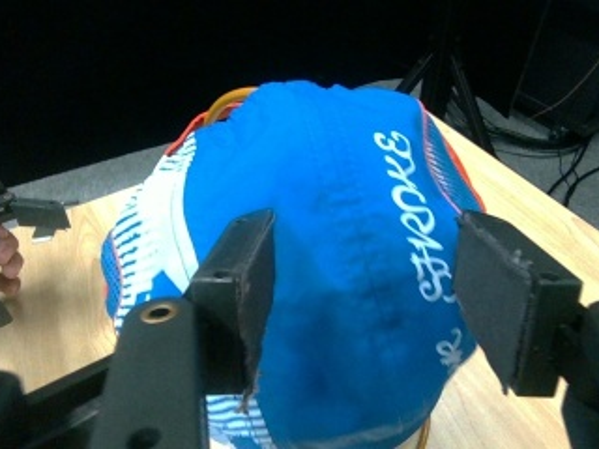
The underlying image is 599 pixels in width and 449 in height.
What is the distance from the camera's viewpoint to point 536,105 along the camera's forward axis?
139.5 centimetres

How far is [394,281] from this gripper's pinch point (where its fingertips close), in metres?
0.021

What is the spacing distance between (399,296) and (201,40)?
124.5 cm

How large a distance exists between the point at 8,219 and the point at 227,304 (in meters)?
0.351

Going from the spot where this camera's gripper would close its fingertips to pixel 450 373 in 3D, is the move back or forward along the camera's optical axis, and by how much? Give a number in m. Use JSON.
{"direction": "forward", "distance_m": 0.032}

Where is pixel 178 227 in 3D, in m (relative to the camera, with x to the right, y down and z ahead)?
(-0.038, 0.001, 0.132)

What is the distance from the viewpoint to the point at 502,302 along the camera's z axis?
7.7cm

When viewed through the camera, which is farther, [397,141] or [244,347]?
[397,141]

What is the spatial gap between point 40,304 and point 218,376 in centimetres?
40.6

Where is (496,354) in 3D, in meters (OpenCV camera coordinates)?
(0.040, 0.026, 0.080)

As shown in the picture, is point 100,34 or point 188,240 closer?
point 188,240

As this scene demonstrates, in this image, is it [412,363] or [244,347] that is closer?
[244,347]

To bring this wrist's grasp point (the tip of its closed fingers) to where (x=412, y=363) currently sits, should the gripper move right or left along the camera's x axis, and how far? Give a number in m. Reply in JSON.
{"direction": "right", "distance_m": 0.021}

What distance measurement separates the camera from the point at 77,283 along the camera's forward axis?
418 mm

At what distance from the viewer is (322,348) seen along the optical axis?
0.127 metres

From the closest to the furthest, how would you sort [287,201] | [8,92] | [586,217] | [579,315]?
1. [579,315]
2. [287,201]
3. [8,92]
4. [586,217]

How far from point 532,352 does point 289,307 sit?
0.071m

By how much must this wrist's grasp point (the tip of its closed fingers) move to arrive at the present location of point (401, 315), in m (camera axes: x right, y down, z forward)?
(0.016, 0.022, 0.015)

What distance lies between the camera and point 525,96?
1.410 meters

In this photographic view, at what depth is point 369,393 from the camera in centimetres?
13.0

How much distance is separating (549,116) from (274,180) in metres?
1.622

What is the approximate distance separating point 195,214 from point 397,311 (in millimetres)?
71

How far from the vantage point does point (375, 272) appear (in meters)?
0.123

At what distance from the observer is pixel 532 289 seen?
0.067 m

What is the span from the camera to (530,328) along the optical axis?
69 millimetres

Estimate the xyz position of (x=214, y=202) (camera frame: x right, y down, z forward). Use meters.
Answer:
(-0.027, -0.007, 0.130)

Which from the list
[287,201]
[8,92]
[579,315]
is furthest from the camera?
[8,92]
